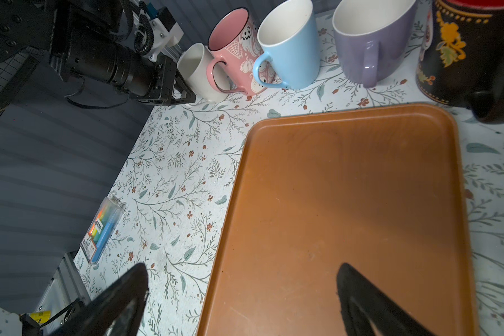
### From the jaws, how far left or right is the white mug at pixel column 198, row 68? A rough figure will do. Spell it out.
left: seventy-nine millimetres

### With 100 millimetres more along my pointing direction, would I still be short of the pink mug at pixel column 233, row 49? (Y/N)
Y

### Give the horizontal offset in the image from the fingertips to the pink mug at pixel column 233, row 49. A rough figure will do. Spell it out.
left: ten millimetres

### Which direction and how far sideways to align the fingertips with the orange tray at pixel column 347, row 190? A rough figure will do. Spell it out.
right: one hundred thirty-six millimetres

